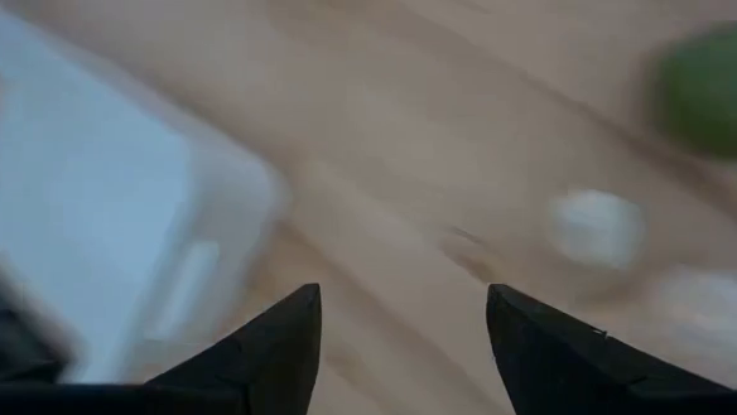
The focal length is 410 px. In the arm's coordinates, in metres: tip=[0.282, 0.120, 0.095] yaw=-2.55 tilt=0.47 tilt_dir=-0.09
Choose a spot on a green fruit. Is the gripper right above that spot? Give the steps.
Green fruit: pixel (714, 68)
Going straight down, the gripper lands at: (467, 252)
Error right in the picture ≈ 0.088 m
Error up in the picture ≈ 0.071 m
Picture right, in the arm's axes = (cos(yaw), sin(yaw)) = (cos(-2.55), sin(-2.55)) = (-0.830, -0.558)
Picture up, in the arm's axes = (-sin(yaw), cos(yaw)) = (0.558, -0.830)
Move = error right × picture right + error up × picture up = 0.088 × (-0.830, -0.558) + 0.071 × (0.558, -0.830) = (-0.033, -0.108) m
New position = tip + move = (0.282, 0.120) + (-0.033, -0.108) = (0.249, 0.012) m
Length of the move = √((-0.033)² + (-0.108)²) = 0.113 m
Lined up (within 0.02 m)? 0.113 ≥ 0.02, so no
